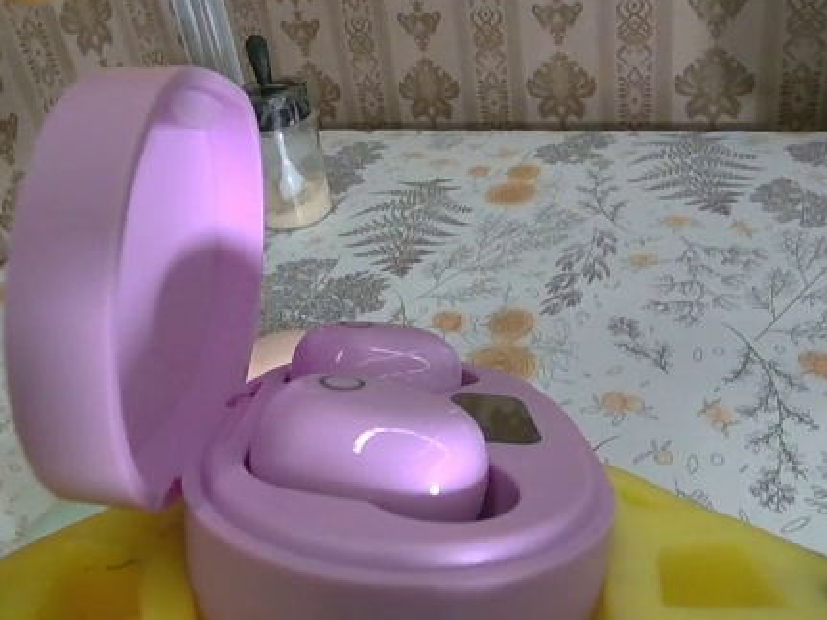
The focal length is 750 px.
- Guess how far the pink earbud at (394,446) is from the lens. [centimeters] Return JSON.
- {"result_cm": 6.1}
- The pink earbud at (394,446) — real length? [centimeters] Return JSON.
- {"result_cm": 2.0}
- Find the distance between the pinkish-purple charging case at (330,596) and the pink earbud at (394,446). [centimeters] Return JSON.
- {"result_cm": 1.3}
